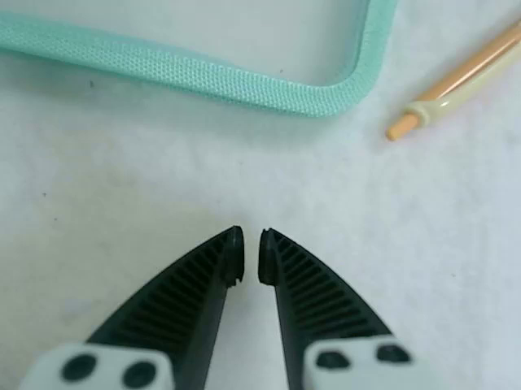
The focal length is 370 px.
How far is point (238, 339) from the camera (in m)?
0.161
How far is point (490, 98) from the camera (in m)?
0.174
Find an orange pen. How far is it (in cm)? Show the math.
Pixel: (456, 77)
Endpoints: (449, 72), (468, 97)
Apparent size = √((468 − 449)² + (97 − 72)²) = 31 px
True size ≈ 1.4 cm
Depth = focal length × true size ÷ apparent size = 370 × 1.4 ÷ 31 = 16.7 cm
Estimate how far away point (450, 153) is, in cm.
17.2
